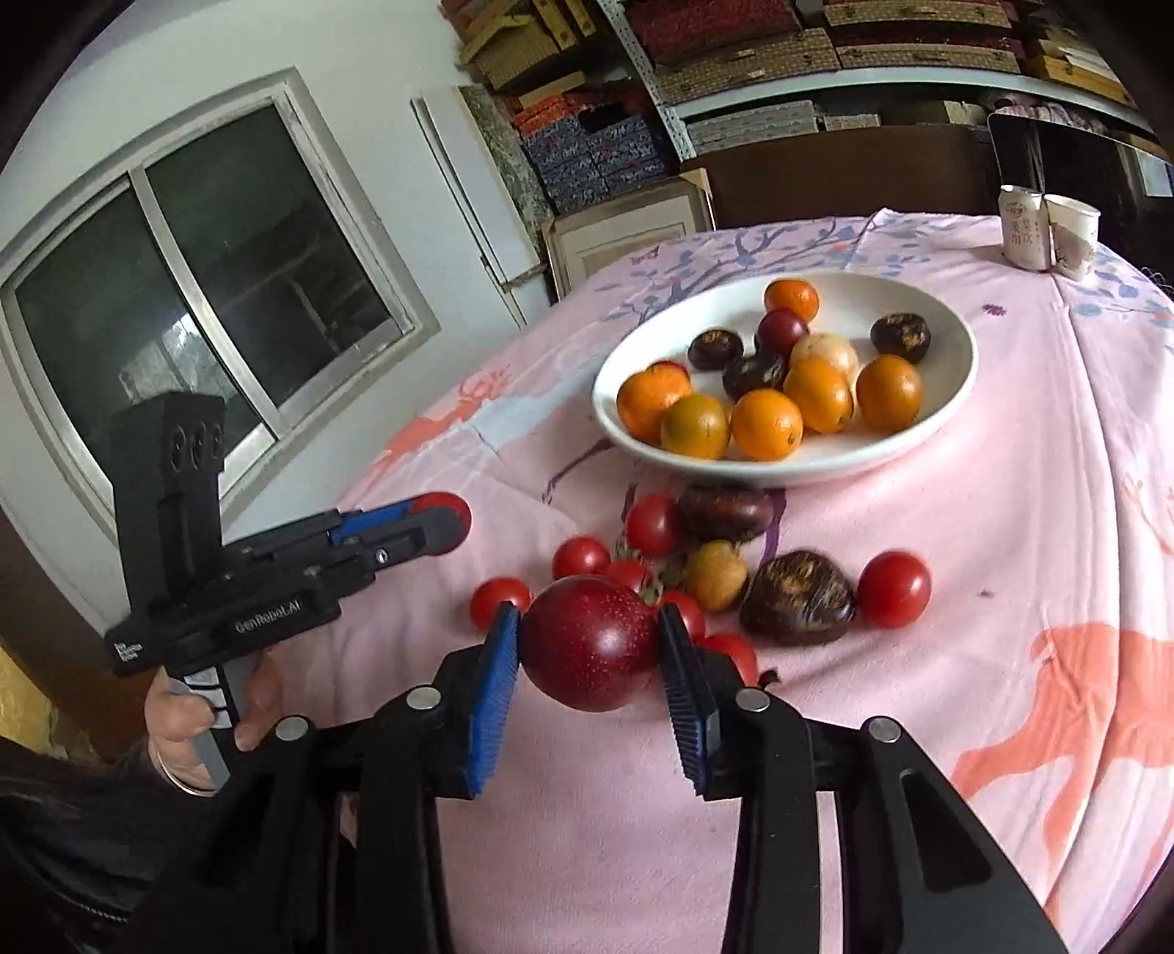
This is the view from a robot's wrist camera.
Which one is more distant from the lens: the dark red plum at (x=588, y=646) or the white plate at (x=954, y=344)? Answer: The white plate.
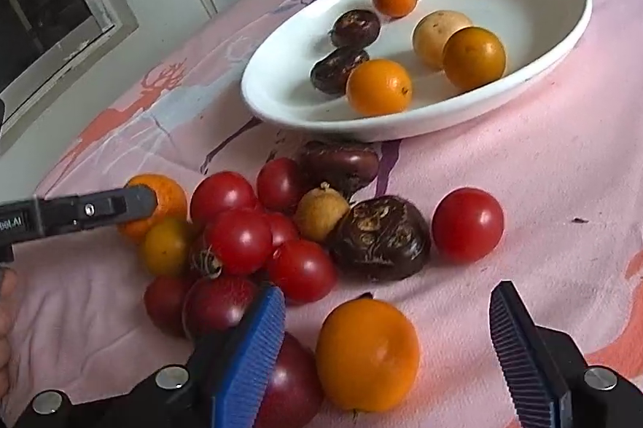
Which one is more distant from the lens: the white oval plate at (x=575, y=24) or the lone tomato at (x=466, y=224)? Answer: The white oval plate.
